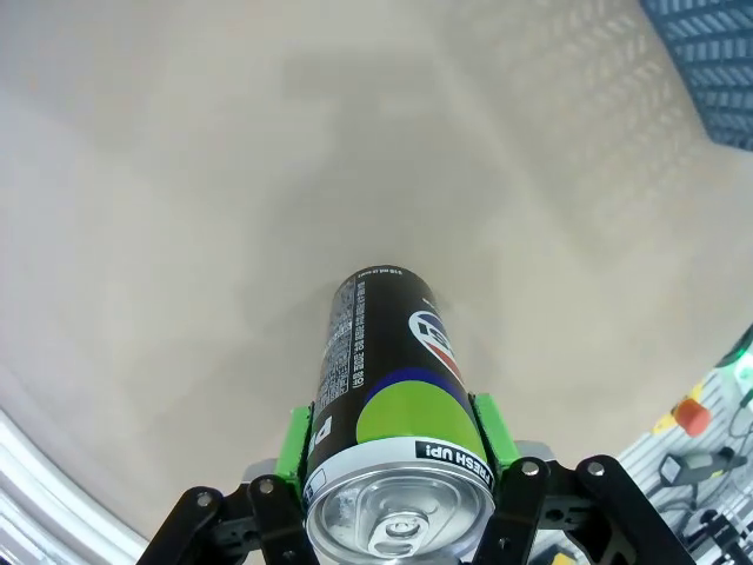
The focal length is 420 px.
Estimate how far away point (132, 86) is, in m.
0.185
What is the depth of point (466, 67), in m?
0.204
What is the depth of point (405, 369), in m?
0.133
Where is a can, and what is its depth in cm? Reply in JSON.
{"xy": [398, 485], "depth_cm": 10.0}
